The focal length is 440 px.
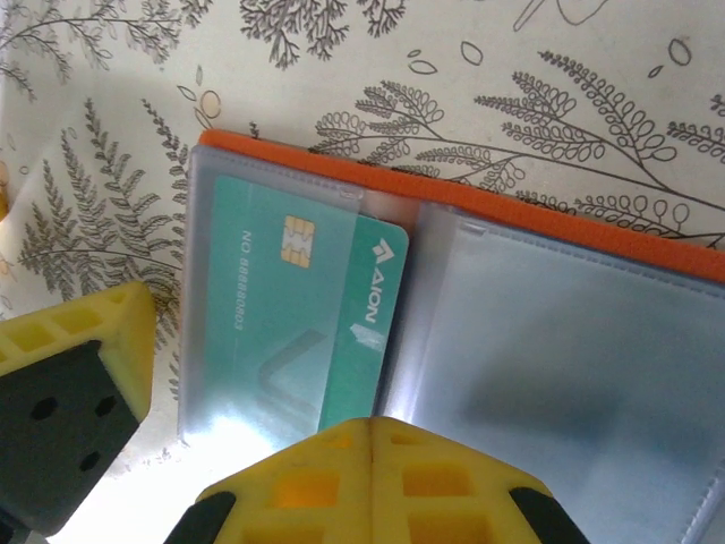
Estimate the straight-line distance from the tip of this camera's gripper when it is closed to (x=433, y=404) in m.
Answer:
0.018

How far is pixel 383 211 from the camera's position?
3.81 inches

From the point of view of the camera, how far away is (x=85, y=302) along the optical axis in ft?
0.411

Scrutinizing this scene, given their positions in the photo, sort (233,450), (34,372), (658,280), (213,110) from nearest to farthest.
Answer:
1. (658,280)
2. (34,372)
3. (213,110)
4. (233,450)

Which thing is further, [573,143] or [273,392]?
[273,392]

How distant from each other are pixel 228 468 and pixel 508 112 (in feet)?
0.453

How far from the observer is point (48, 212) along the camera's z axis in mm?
171

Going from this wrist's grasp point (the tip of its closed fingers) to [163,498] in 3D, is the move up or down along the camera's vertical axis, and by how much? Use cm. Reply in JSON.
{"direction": "down", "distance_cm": 5.4}

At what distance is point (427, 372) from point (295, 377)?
38 millimetres

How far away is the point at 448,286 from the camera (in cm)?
9.4

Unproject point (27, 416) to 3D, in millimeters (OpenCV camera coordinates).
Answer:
(-76, 33, 99)

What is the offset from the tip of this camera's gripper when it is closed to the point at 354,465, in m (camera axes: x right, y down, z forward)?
(-0.003, -0.004, -0.022)

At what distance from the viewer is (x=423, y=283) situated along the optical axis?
0.319 feet

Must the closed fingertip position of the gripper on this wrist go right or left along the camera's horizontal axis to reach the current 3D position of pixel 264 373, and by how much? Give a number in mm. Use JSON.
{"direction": "left", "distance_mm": 30}

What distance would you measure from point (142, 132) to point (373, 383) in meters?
0.104

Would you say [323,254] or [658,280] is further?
[323,254]

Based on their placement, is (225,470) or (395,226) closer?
(395,226)

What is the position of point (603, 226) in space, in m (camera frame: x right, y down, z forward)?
(0.043, -0.008, 0.080)

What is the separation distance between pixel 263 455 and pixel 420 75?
11.6cm

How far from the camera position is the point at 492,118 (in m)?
0.087

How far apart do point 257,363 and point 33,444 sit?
0.055 m

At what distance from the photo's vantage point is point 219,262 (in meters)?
0.124

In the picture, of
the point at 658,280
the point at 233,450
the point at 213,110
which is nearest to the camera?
the point at 658,280

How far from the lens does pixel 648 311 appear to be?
3.06 inches

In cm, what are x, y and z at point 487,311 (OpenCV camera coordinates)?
(2.5, 0.8, 9.1)

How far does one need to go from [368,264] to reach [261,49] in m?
0.061

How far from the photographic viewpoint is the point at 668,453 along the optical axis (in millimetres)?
83
